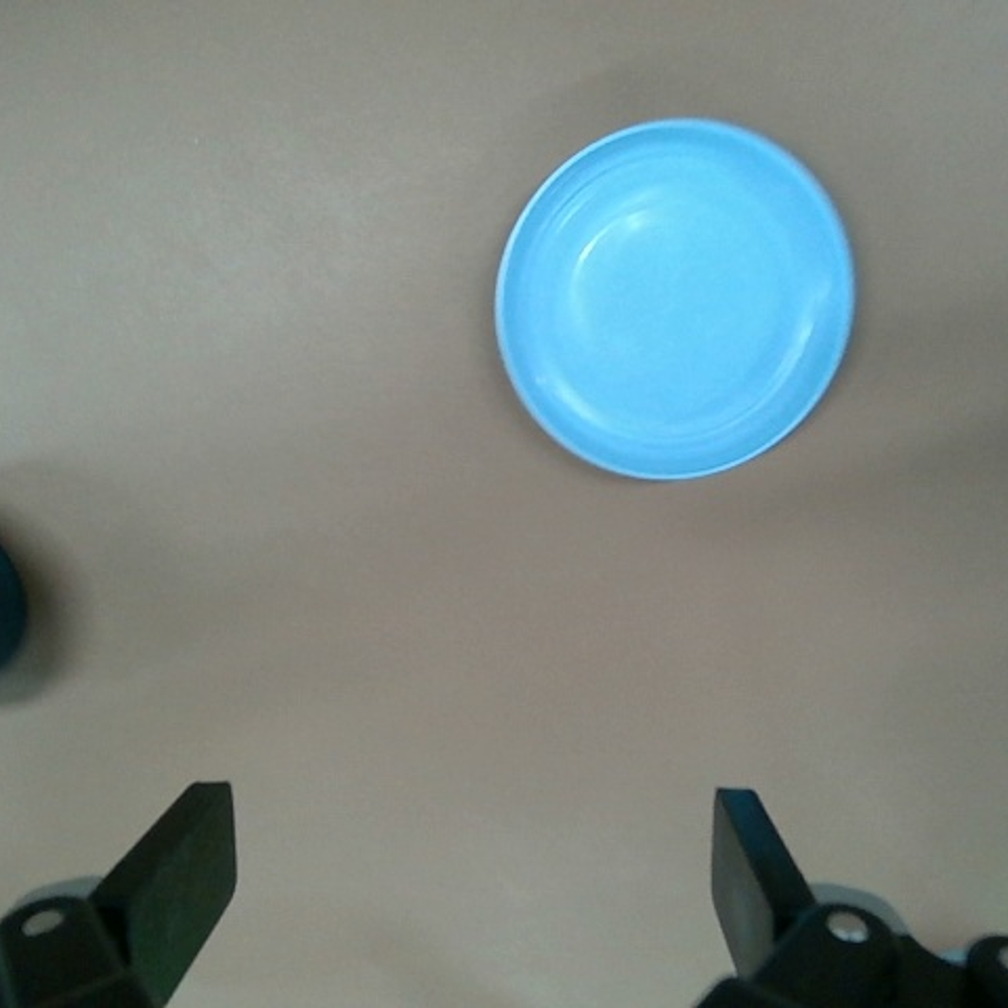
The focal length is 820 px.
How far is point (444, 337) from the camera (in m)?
0.508
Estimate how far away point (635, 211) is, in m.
0.469
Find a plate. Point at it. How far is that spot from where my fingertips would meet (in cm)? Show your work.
Where the fingertips would meet: pixel (480, 803), depth ≈ 16.4 cm
Plate: pixel (677, 284), depth ≈ 47.9 cm
Ahead = object depth - fingertip depth = 47.9 - 16.4 = 31.5 cm
Right of the fingertips ≈ 9.5 cm
Down from the fingertips ≈ -19.1 cm
Straight-line distance = √(ahead² + right² + down²) = √(31.5² + 9.5² + (-19.1)²) = 38.0 cm
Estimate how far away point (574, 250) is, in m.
0.477
